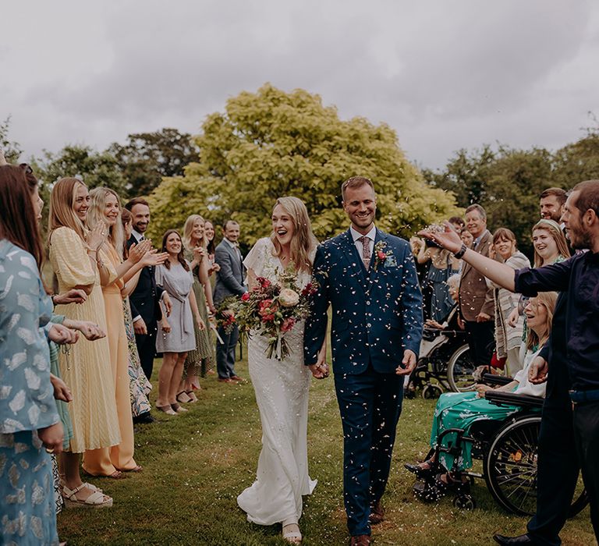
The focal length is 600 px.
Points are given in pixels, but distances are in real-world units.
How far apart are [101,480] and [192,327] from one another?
2.96m

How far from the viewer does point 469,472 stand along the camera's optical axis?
491cm

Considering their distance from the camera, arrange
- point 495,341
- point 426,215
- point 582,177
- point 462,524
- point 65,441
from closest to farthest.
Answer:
point 65,441 → point 462,524 → point 495,341 → point 426,215 → point 582,177

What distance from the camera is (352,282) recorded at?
4.33 m

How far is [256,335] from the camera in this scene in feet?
15.4

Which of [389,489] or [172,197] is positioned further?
[172,197]

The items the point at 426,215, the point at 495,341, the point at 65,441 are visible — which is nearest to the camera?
the point at 65,441

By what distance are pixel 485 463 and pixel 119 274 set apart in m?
3.62

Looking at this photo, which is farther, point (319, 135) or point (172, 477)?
point (319, 135)

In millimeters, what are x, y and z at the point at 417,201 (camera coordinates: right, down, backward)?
(4837, -2922, -24516)

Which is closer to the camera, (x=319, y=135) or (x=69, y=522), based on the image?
(x=69, y=522)

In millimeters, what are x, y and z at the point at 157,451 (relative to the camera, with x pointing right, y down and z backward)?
(-1522, 1905, -6402)

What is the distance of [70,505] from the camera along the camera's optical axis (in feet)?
15.9

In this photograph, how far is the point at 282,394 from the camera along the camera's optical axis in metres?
4.59

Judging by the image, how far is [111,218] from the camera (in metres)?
5.92

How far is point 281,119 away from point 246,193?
11.2ft

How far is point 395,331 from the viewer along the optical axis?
4320 mm

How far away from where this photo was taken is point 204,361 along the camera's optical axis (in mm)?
10305

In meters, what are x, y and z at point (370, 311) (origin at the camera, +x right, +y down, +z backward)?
(0.51, 0.28, -4.29)

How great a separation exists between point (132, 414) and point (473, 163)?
39.1m

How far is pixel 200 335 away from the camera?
9219 millimetres

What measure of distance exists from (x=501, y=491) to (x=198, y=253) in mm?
5854

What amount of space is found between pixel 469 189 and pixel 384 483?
3744 centimetres
